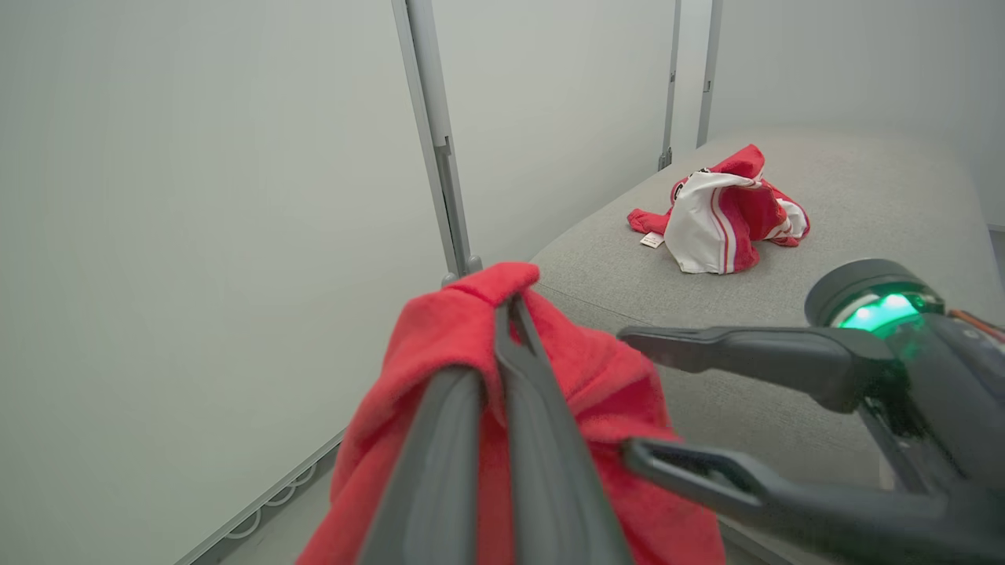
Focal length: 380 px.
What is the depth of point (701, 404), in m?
0.397
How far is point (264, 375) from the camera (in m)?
0.557
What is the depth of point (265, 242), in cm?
51.6
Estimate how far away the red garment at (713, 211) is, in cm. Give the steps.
Physical size ≈ 12.7 cm
Opposite edges: (694, 173), (743, 269)
Size in pixels = sqrt((743 - 694)^2 + (269 - 173)^2) = 108 px
Distance from the camera = focal length * physical size / size in pixels = 380 * 12.7 / 108 = 44.7 cm
